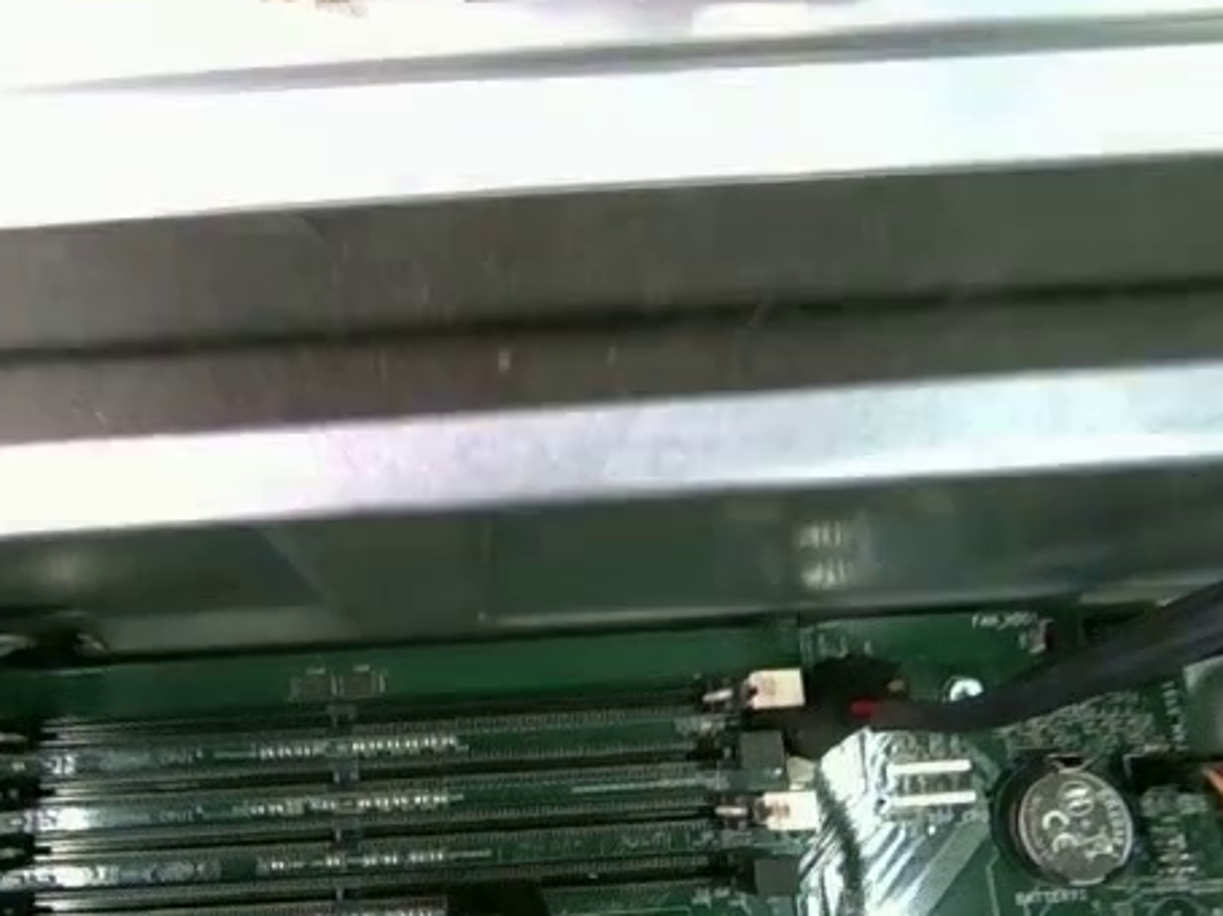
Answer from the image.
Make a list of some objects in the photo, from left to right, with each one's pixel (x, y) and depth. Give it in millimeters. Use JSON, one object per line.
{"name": "green RAM module", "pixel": [149, 755], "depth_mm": 200}
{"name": "silver coin cell battery", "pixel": [1068, 825], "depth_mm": 190}

